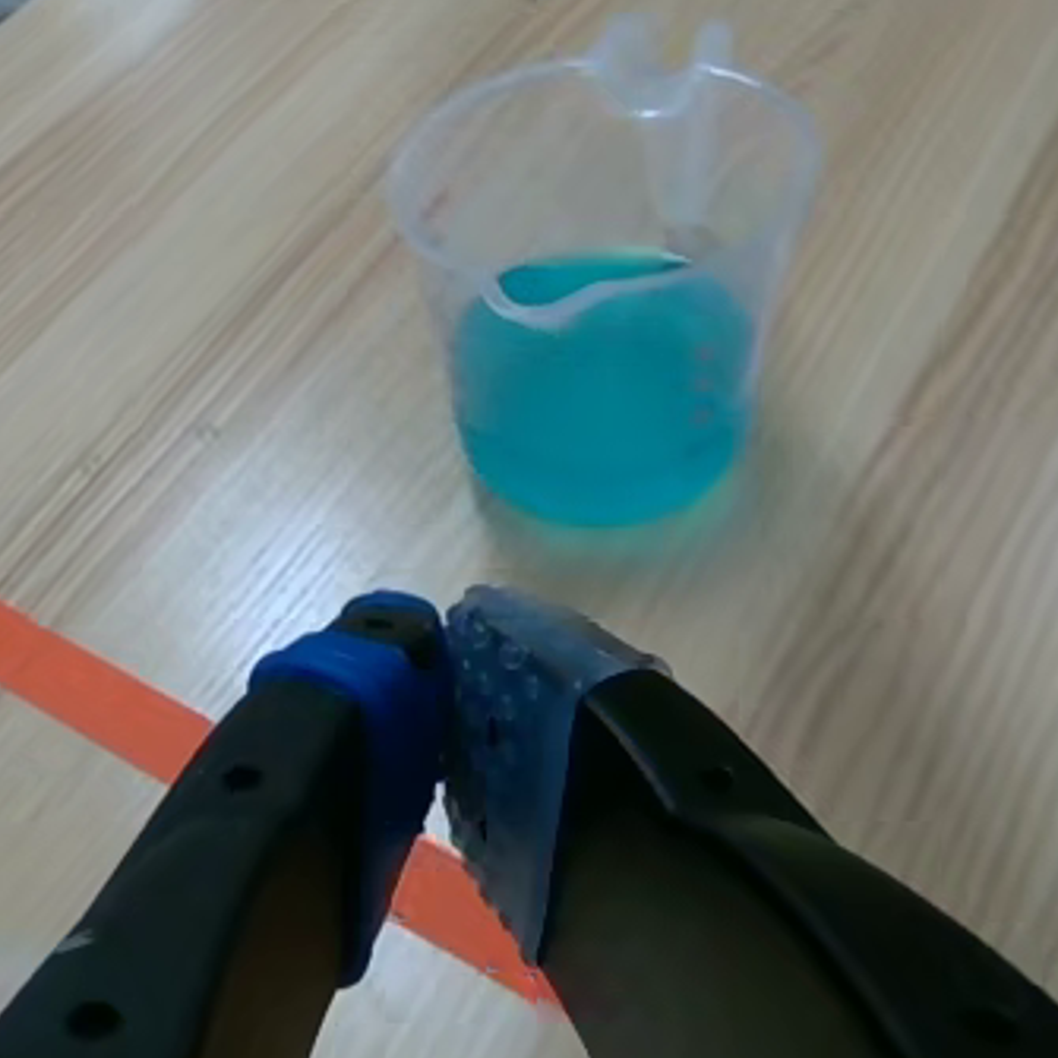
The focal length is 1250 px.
- width of the cup located at column 598, row 206? In millimeters, please.
- The real width of the cup located at column 598, row 206 is roughly 81 mm.
- The cup located at column 598, row 206 — depth? In millimeters, please.
- The camera's distance to the cup located at column 598, row 206 comes out to 327 mm.
